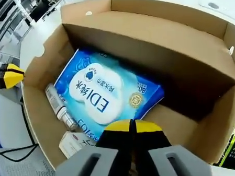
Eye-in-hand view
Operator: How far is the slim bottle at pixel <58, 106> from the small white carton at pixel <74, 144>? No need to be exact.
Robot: 10 cm
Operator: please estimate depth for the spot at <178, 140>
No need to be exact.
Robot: 12 cm
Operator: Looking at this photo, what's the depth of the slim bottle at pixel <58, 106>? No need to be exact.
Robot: 18 cm
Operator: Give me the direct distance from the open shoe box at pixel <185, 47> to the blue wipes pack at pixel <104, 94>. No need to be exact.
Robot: 11 cm
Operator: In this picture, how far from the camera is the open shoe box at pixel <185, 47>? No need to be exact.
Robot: 8 cm
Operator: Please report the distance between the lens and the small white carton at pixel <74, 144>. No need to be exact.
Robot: 10 cm
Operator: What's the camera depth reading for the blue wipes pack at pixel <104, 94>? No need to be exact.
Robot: 15 cm
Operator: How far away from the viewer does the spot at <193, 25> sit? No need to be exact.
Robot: 15 cm
